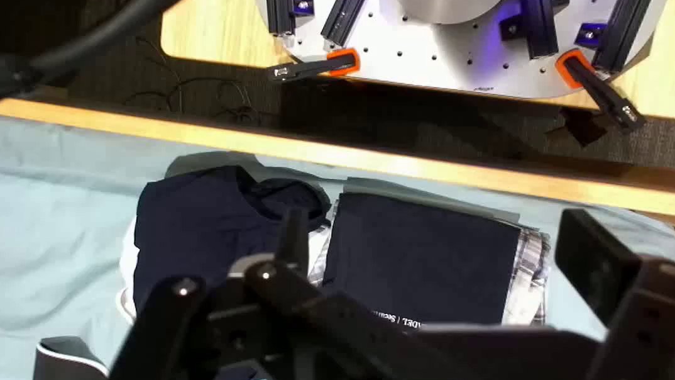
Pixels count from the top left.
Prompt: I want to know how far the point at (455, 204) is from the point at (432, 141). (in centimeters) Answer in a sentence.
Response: I'd say 79 centimeters.

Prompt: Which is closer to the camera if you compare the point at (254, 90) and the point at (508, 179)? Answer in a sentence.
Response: It's the point at (508, 179).

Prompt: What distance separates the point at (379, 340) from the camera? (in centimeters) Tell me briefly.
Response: About 9 centimeters from the camera.

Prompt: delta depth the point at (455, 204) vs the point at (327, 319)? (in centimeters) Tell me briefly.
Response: Around 43 centimeters, I think.

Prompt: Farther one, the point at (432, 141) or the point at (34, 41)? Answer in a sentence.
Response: The point at (34, 41) is further.

